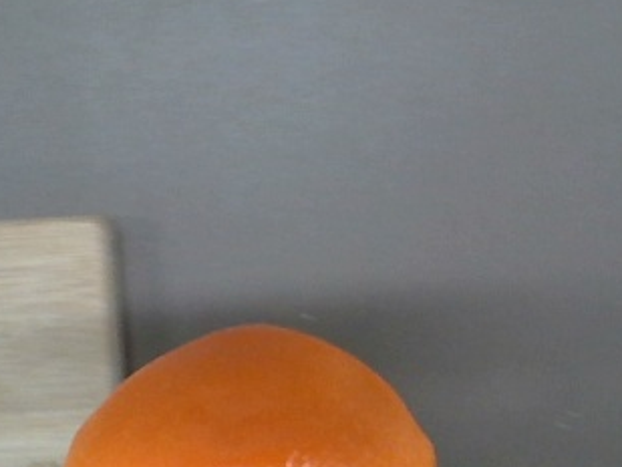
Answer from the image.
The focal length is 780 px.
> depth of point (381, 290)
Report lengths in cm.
approx. 29.4 cm
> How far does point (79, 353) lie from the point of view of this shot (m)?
approx. 0.270 m
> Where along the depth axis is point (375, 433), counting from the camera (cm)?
approx. 13.6 cm
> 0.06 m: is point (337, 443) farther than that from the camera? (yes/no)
yes
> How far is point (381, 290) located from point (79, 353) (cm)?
approx. 11.1 cm
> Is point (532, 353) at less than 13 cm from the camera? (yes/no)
no
